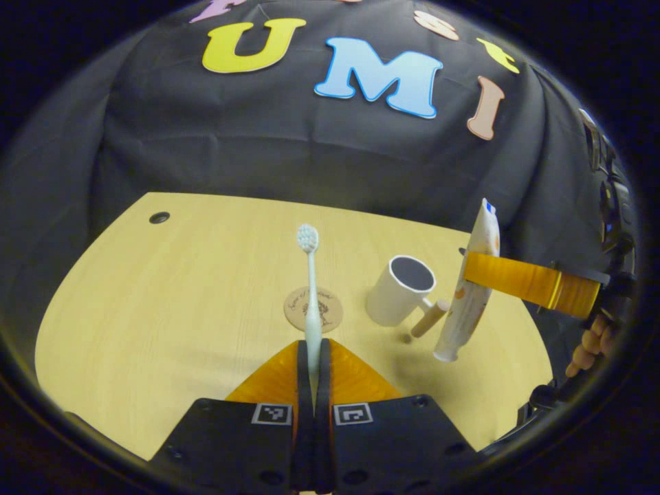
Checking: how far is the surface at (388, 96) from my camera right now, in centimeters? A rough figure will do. 57 centimeters
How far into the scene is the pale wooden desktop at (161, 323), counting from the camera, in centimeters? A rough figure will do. 26 centimeters
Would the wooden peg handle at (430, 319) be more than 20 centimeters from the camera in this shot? yes
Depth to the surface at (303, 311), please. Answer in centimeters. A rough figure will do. 35 centimeters
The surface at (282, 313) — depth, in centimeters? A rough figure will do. 34 centimeters
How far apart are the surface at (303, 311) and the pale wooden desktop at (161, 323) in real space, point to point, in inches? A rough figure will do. 10 inches
